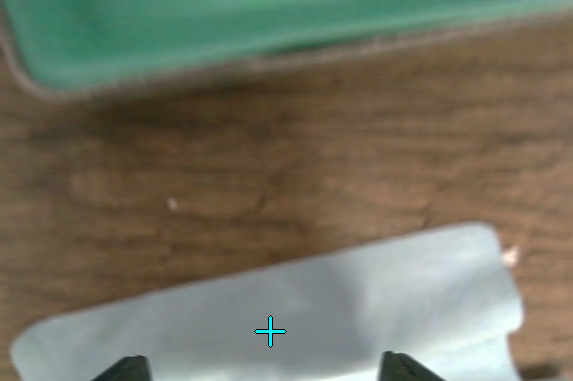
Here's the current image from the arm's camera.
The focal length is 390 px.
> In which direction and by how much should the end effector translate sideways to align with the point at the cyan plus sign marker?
Estimate: 1 millimeter to the right.
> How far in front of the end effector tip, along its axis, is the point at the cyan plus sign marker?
Looks like 13 millimeters.
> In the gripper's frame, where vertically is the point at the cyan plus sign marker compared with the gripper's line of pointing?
Offset is 4 millimeters up.
